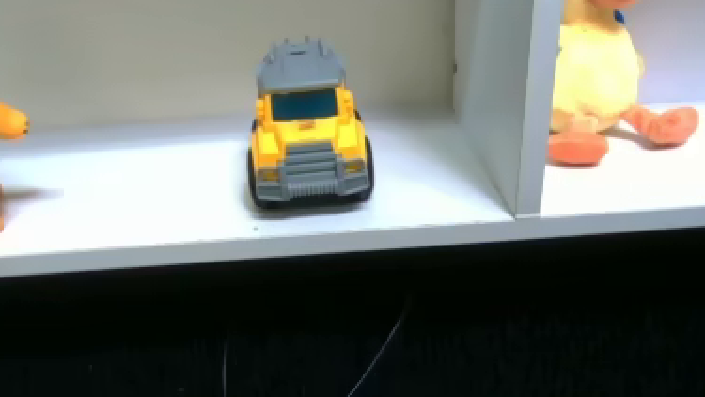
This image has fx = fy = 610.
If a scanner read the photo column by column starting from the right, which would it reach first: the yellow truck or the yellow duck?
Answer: the yellow duck
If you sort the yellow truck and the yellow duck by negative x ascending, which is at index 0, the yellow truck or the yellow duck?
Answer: the yellow duck
